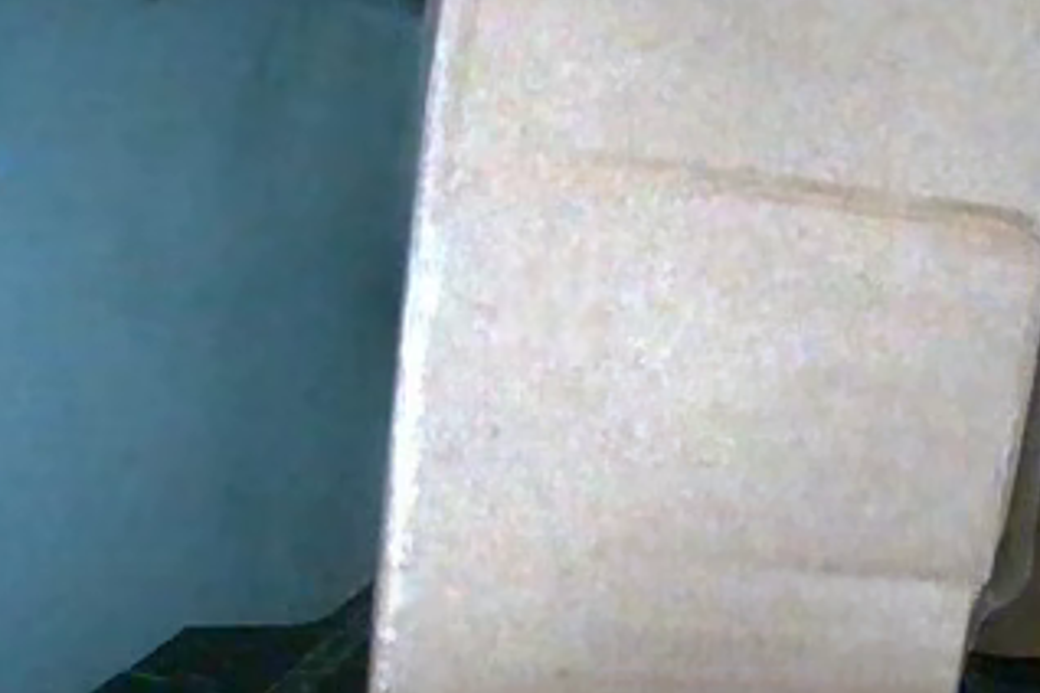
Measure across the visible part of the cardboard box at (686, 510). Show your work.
Actual size ~ 5.3 cm
Endpoints: (394, 468), (993, 556)
Size in pixels = sqrt((993 - 394)**2 + (556 - 468)**2) = 605 px
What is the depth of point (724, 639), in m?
0.126
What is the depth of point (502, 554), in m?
0.123
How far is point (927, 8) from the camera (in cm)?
11.4
